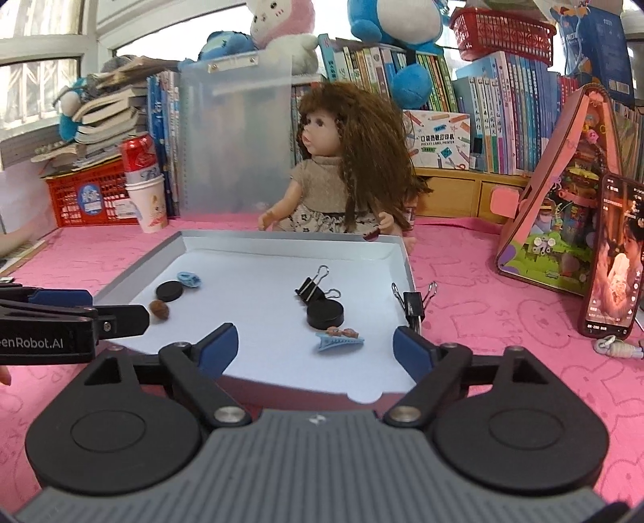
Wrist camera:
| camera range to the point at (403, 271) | 29.7 cm |
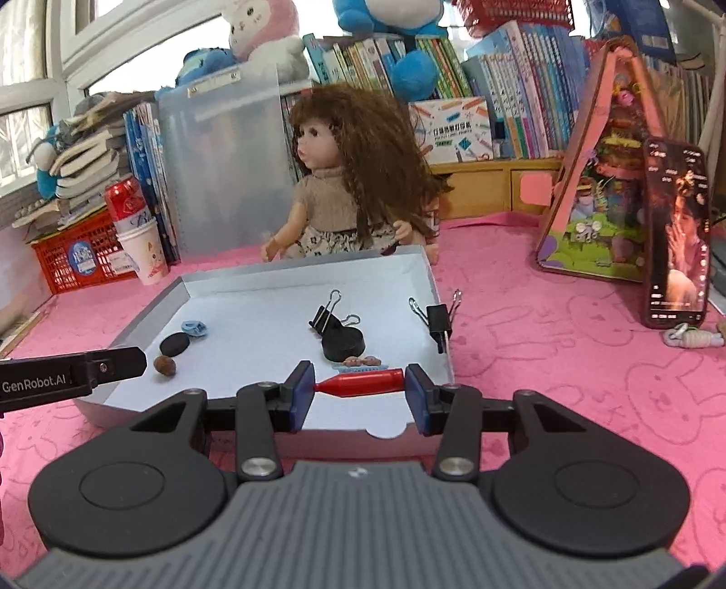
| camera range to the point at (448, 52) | 42.6 cm |
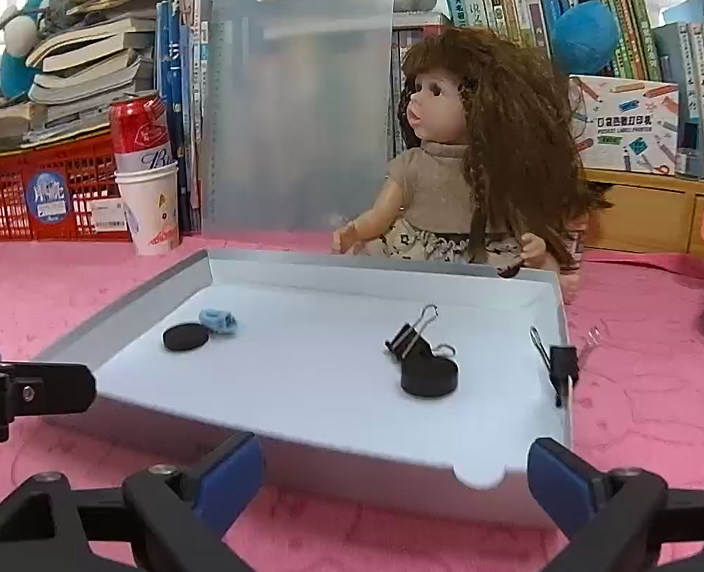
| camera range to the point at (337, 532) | 20.6 cm |
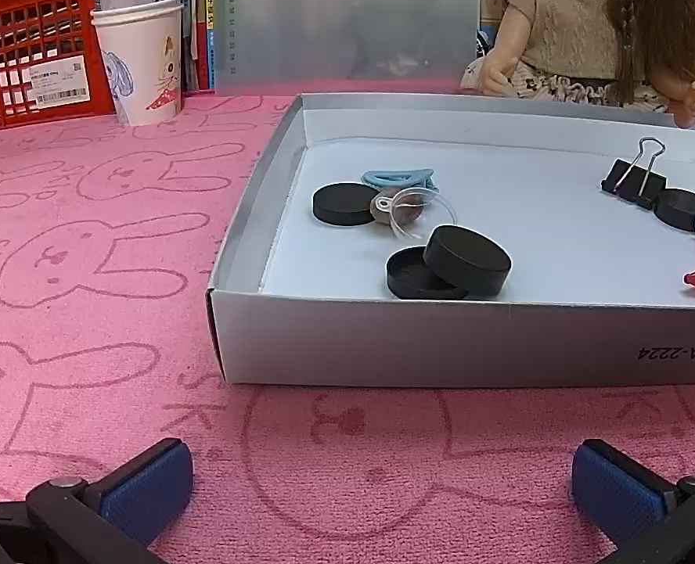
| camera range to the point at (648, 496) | 9.4 cm |
